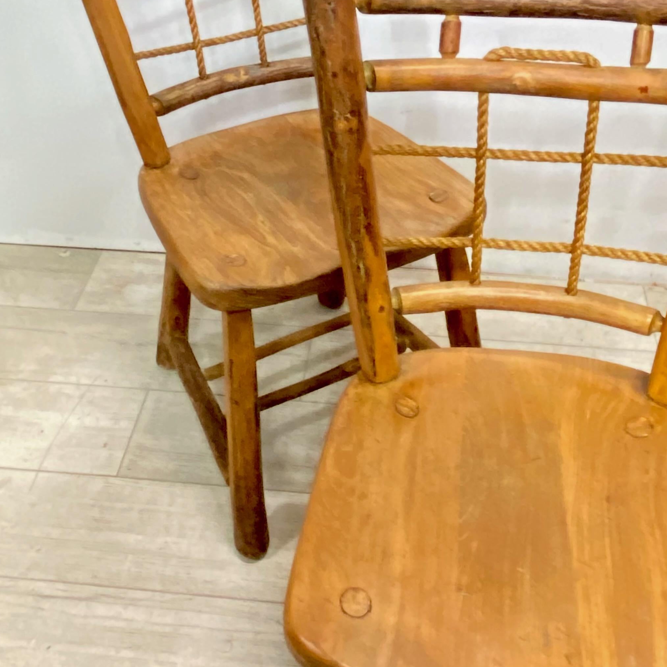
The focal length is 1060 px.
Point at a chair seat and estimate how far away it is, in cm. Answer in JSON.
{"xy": [282, 209], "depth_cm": 129.4}
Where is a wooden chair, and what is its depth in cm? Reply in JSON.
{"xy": [258, 167], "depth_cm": 137.4}
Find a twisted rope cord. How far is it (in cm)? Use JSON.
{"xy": [541, 157], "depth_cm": 97.0}
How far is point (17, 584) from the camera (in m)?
1.413
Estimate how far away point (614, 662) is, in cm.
88.8
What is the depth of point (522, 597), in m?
0.933
